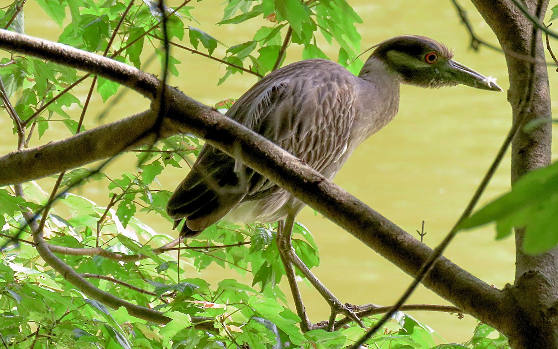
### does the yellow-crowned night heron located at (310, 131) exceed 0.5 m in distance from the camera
Yes.

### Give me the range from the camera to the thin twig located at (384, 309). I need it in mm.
972 mm.

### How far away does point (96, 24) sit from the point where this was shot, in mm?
1033 mm.

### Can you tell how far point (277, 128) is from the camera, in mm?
1044 mm.

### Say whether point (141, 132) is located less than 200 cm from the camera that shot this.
Yes.

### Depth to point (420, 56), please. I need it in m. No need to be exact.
1.16 m.

